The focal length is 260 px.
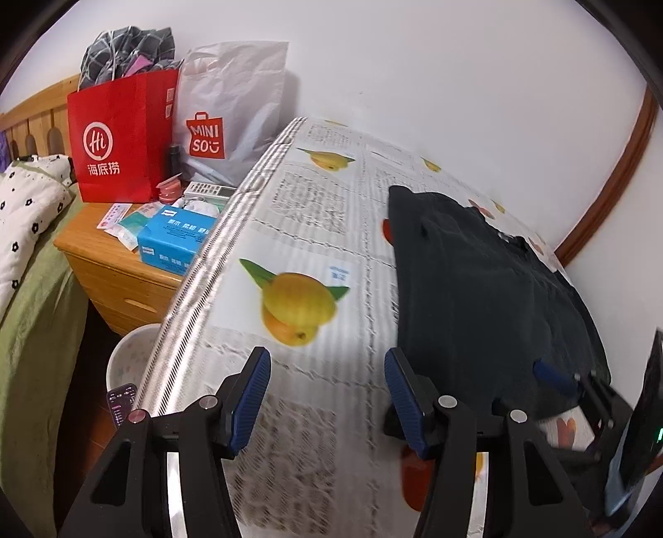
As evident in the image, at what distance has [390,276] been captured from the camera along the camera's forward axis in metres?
0.225

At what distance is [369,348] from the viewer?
0.169 m

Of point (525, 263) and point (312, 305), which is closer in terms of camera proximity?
point (312, 305)

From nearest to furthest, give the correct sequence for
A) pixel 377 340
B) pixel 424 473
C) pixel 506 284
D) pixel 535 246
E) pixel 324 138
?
1. pixel 424 473
2. pixel 377 340
3. pixel 506 284
4. pixel 324 138
5. pixel 535 246

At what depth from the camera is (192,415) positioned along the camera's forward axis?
64 mm

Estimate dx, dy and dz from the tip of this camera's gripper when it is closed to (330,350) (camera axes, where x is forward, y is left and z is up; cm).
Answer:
(2.9, -0.2, -0.6)

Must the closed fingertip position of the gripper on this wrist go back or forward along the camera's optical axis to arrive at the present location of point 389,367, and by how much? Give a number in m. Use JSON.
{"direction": "back", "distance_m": 0.027}

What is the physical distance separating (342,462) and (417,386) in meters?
0.071

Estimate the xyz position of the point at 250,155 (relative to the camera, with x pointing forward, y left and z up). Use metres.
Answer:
(0.442, 0.154, 0.262)

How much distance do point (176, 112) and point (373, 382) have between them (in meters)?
0.557

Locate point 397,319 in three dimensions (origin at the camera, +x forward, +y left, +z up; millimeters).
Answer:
(194, -55, -26)

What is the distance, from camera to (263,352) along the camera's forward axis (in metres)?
0.106

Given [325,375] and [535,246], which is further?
[535,246]

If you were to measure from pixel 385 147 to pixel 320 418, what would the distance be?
1.710 ft

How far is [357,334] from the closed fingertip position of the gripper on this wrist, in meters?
0.048

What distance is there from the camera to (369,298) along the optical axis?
201mm

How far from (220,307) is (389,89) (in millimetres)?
555

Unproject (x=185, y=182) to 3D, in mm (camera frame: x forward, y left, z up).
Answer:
(446, 302, 220)

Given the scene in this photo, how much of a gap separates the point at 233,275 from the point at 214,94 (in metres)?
0.385

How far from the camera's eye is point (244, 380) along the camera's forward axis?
0.085 m

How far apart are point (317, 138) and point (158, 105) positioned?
312 mm

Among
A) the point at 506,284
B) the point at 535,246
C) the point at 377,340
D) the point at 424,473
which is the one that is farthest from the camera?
the point at 535,246

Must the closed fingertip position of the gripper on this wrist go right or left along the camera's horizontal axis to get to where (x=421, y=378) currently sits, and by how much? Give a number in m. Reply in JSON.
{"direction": "right", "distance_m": 0.035}

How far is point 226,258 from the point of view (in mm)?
175

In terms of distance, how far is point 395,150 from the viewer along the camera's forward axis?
0.481 meters

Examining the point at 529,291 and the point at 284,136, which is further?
the point at 284,136

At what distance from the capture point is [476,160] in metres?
0.508
